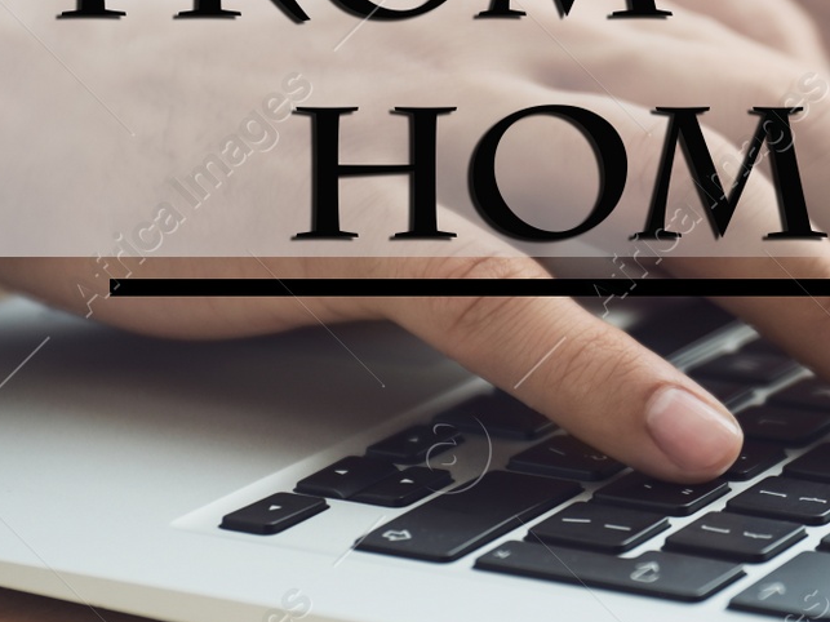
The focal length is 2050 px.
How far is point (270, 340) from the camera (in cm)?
38.4
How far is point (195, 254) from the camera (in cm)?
38.2
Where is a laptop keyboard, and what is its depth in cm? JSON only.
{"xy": [781, 489], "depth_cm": 29.5}
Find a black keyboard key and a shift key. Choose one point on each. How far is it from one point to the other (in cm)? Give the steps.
Black keyboard key: at (616, 571), depth: about 26.4 cm
Shift key: at (469, 516), depth: about 28.2 cm
Gap across the image: about 2.1 cm
Depth gap = 28.2 - 26.4 = 1.8 cm
Straight-line distance = sqrt(gap across the image^2 + depth gap^2) = sqrt(2.1^2 + 1.8^2) = 2.8 cm
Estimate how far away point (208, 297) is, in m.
0.366
